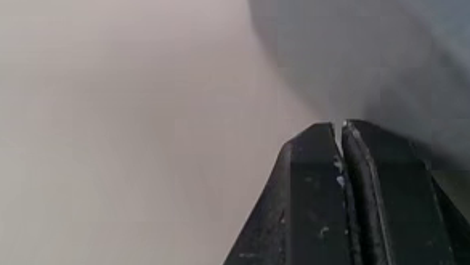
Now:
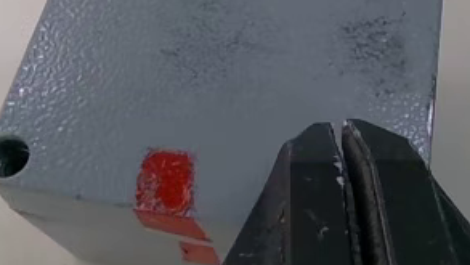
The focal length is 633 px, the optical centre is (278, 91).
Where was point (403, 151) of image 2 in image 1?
on the gripper
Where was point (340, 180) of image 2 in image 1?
on the gripper
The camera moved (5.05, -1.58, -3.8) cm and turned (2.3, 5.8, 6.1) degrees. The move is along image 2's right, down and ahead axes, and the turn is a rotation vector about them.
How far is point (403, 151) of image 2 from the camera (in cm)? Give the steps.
Match in image 1: it moves with the camera, so can't triangulate
Estimated depth ≈ 8.5 cm
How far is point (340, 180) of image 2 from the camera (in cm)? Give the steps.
Match in image 1: it moves with the camera, so can't triangulate
Estimated depth ≈ 7.7 cm
